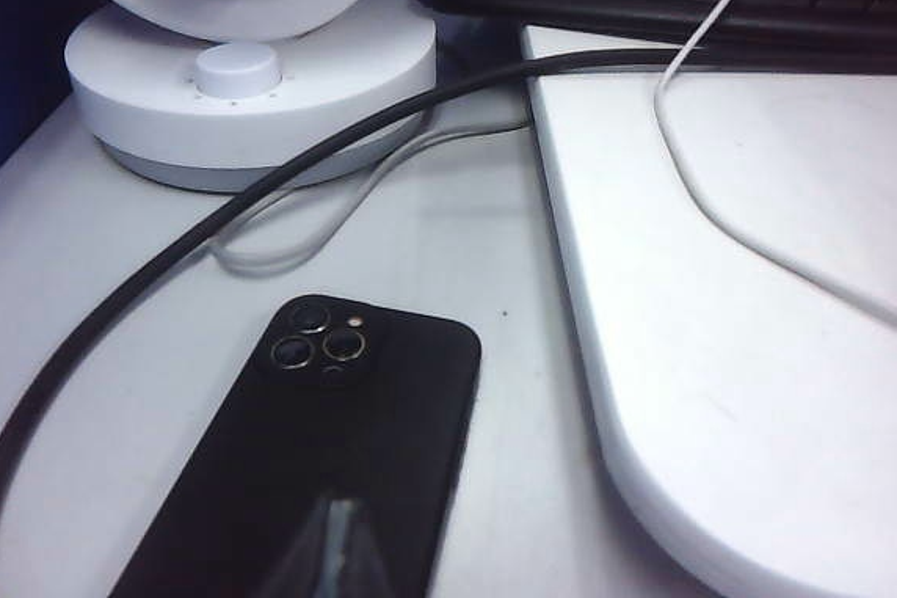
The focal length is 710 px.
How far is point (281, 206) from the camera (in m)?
0.345
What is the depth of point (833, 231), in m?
0.246
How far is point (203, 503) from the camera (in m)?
0.207
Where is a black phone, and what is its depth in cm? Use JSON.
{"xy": [350, 427], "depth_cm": 22.7}
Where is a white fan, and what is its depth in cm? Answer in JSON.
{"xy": [246, 65], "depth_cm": 33.9}
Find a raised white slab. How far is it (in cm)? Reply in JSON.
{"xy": [709, 364], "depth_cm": 20.0}
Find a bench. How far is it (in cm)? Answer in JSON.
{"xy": [83, 300], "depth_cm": 29.5}
